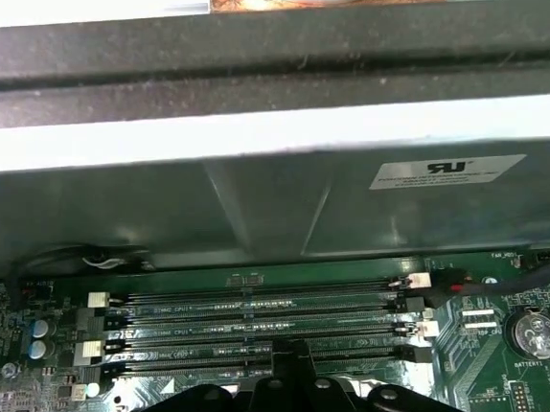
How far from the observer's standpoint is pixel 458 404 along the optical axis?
6.64 inches

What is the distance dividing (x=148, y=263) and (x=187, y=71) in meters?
0.151

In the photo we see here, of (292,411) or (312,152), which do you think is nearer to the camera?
(312,152)

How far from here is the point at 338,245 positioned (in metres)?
0.163

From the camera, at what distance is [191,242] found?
0.152 metres

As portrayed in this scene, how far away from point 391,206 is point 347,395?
0.177 ft

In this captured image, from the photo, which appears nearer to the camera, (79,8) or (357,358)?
(357,358)

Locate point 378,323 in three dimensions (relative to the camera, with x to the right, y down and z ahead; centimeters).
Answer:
(4.8, 5.5, 17.6)

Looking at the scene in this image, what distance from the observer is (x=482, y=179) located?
0.093m

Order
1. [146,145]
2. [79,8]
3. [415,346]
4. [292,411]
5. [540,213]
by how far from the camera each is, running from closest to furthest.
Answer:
[146,145] < [292,411] < [540,213] < [415,346] < [79,8]

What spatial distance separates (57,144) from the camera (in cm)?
4.2

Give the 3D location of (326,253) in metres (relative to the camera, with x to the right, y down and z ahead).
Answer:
(0.024, 0.022, 0.175)

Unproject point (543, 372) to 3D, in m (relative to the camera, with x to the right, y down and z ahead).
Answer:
(0.123, 0.076, 0.173)

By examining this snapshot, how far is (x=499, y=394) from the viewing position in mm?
170

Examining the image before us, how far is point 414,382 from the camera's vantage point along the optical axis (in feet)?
0.562

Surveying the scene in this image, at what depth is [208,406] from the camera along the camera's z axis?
0.095 meters

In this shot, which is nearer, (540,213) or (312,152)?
(312,152)

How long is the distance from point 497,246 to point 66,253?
194 millimetres

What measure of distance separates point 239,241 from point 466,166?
8.8 cm

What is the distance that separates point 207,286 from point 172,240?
0.044m

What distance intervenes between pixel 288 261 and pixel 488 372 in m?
0.104

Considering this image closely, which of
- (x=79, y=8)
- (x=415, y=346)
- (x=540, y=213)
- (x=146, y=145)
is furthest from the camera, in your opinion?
(x=79, y=8)

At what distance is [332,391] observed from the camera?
0.104 metres
